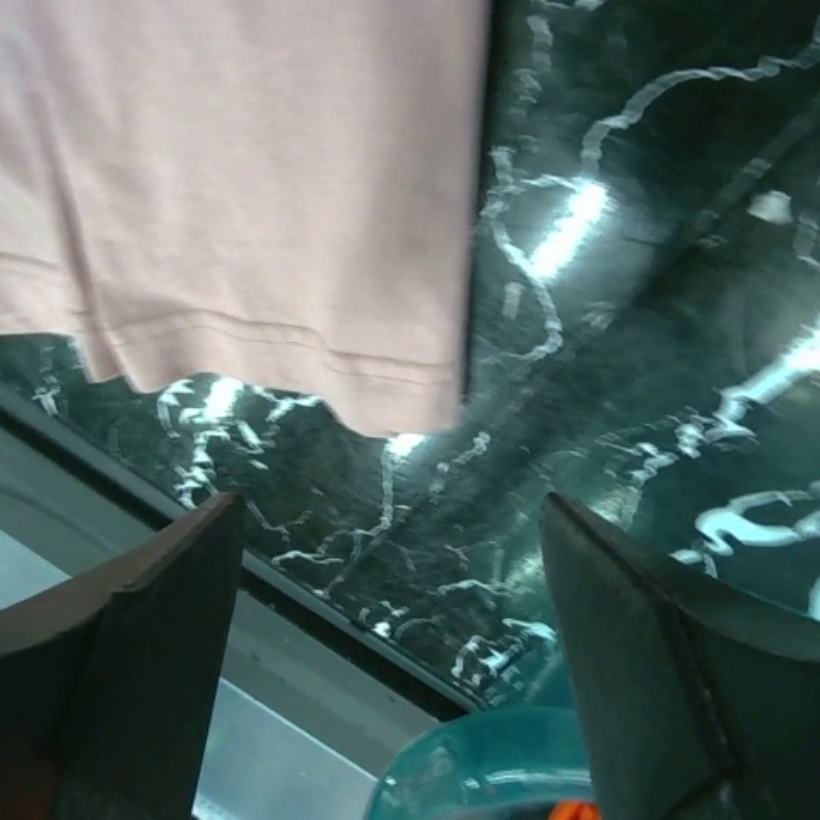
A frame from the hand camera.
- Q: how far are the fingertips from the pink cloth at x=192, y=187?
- About 11.1 centimetres
